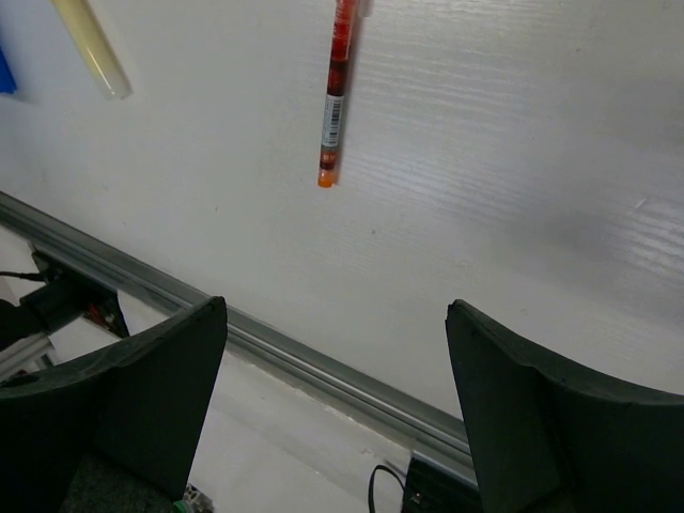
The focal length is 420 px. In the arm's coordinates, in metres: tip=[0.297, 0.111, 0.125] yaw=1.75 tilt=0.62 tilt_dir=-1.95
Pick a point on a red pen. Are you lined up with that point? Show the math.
Red pen: at (333, 114)
Going straight down, the gripper lands at: (448, 197)
Error right in the picture ≈ -0.067 m
Error up in the picture ≈ 0.039 m
Picture right, in the arm's axes = (cos(yaw), sin(yaw)) = (cos(1.75), sin(1.75)) = (-0.178, 0.984)
Picture up, in the arm's axes = (-sin(yaw), cos(yaw)) = (-0.984, -0.178)
Move = error right · picture right + error up · picture up = -0.067 · (-0.178, 0.984) + 0.039 · (-0.984, -0.178) = (-0.026, -0.073) m
New position = tip + move = (0.297, 0.111) + (-0.026, -0.073) = (0.271, 0.038) m
Length of the move = √((-0.026)² + (-0.073)²) = 0.077 m
Lined up (within 0.02 m)? 0.077 ≥ 0.02, so no
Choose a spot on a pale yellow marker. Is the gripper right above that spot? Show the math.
Pale yellow marker: at (105, 70)
Going straight down, the gripper lands at: (448, 197)
Error right in the picture ≈ -0.274 m
Error up in the picture ≈ 0.049 m
Picture right, in the arm's axes = (cos(yaw), sin(yaw)) = (cos(1.75), sin(1.75)) = (-0.178, 0.984)
Picture up, in the arm's axes = (-sin(yaw), cos(yaw)) = (-0.984, -0.178)
Move = error right · picture right + error up · picture up = -0.274 · (-0.178, 0.984) + 0.049 · (-0.984, -0.178) = (0.001, -0.278) m
New position = tip + move = (0.297, 0.111) + (0.001, -0.278) = (0.298, -0.167) m
Length of the move = √(0.001² + (-0.278)²) = 0.278 m
Lined up (within 0.02 m)? 0.278 ≥ 0.02, so no
